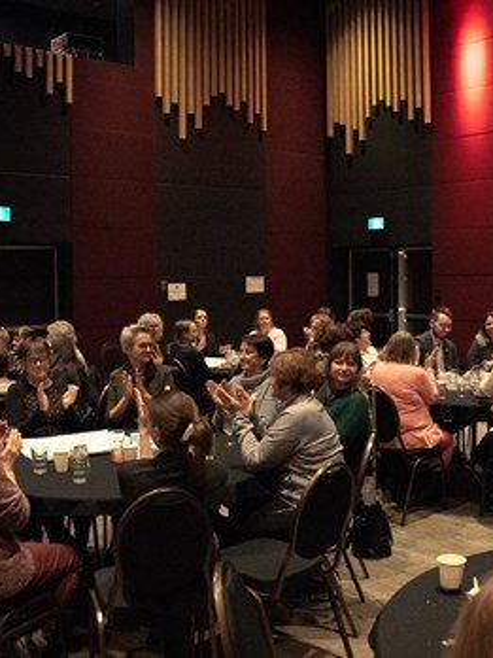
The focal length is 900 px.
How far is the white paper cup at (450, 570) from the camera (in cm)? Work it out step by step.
Edge pixels: (451, 553), (451, 592)
Physical span ≈ 11.4 cm
Span in pixels = 592 − 553 = 39 px
Depth = focal length × physical span ÷ span in pixels = 900 × 11.4 ÷ 39 = 263.1 cm
